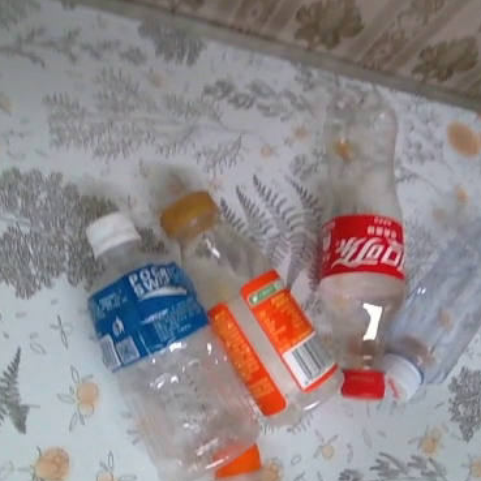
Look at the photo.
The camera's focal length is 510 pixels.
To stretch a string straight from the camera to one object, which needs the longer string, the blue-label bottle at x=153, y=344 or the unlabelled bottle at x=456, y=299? the unlabelled bottle
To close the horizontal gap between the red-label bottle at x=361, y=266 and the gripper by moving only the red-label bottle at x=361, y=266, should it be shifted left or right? left
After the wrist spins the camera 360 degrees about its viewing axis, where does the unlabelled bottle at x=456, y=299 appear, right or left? right
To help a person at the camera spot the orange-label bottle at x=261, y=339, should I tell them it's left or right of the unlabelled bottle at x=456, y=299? left
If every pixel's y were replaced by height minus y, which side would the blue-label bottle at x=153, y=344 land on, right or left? left
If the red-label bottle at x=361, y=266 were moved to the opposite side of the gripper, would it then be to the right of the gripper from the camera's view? no
